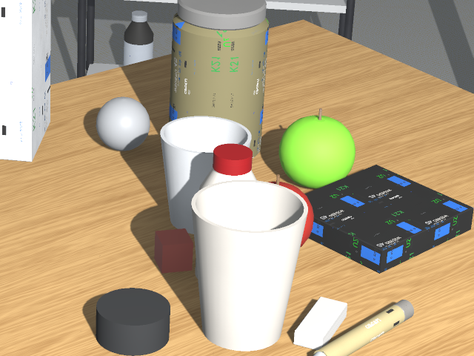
Q: Tell me how far it is between the cup at (246, 259) and the cap at (132, 321).
A: 0.3 ft
Q: Which of the spot at pixel (215, 20) and the cap at (132, 321) is at the front, depth-wise?
A: The cap at (132, 321)
Q: What's the camera depth reading for the block at (320, 323)?
A: 3.9 ft
Q: Which object has the greater depth, the cup at (246, 259) or the spot at pixel (361, 219)?
A: The spot at pixel (361, 219)
Q: is the spot at pixel (197, 136) behind the spot at pixel (425, 21) depth-wise
(Y/N)
A: N
